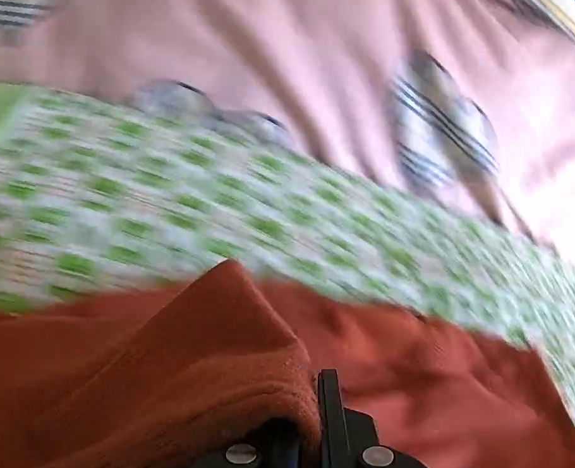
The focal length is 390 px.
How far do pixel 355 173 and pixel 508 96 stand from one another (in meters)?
0.283

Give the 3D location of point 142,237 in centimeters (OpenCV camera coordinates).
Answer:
(-13.2, 0.1, 33.9)

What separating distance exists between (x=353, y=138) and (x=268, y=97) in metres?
0.133

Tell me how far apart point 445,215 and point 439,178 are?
5.8 centimetres

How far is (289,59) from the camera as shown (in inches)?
16.56

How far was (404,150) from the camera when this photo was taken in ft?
1.775

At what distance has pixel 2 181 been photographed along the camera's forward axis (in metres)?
0.313

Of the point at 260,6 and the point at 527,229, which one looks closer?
the point at 260,6

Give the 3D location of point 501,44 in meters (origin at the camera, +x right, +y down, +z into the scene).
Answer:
(0.320, -0.303, 0.484)

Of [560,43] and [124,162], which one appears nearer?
[124,162]

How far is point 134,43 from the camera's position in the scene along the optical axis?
418mm

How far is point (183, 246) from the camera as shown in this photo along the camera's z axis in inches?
13.80

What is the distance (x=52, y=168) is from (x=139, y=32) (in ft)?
0.644

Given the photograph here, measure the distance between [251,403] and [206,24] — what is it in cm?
41.5

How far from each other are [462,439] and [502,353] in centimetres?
14.7

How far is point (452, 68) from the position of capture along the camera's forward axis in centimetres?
47.7

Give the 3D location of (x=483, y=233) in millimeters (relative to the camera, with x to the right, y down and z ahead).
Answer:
(317, -6, 576)

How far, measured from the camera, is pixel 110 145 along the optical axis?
0.404m

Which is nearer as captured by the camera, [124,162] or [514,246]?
[124,162]

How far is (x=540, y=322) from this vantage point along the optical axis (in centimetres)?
44.9

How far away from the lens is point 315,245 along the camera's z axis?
1.395 feet
